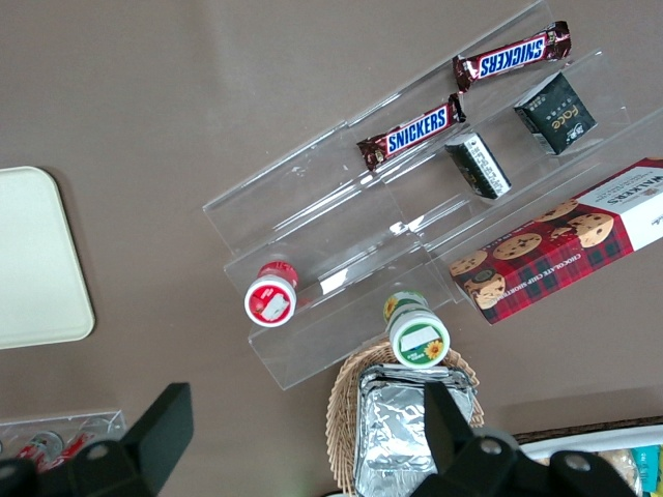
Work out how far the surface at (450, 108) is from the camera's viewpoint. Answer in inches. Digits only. 18.8
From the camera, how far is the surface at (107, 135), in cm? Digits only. 53.4
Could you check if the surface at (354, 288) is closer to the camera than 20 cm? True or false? false
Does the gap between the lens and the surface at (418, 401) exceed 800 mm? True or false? false
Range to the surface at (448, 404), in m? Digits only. 0.123
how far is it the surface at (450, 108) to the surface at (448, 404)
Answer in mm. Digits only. 422
